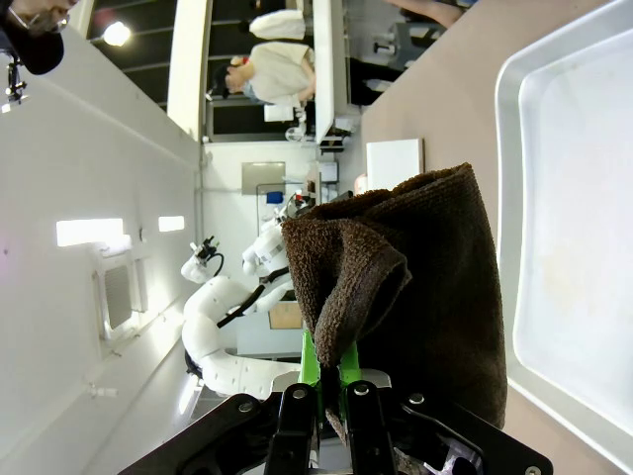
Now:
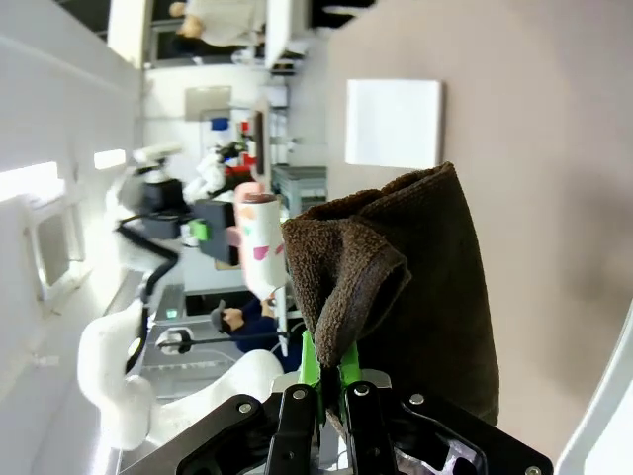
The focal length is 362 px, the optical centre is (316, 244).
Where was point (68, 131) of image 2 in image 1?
[135, 192]
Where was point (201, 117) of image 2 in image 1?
[257, 190]
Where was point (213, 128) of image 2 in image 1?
[268, 201]
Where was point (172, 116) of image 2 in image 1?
[230, 188]
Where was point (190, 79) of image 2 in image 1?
[246, 154]
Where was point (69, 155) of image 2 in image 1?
[135, 215]
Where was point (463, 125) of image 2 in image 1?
[432, 162]
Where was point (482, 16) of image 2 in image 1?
[437, 94]
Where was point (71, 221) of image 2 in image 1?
[136, 274]
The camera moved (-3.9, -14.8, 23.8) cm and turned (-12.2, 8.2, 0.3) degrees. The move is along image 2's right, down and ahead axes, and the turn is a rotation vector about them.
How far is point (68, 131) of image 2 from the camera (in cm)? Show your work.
In image 1: (135, 192)
Lens distortion: too large to triangulate
Estimated depth ≈ 270.2 cm
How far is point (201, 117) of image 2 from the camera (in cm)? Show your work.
In image 1: (257, 190)
Lens distortion: too large to triangulate
Estimated depth ≈ 503.3 cm
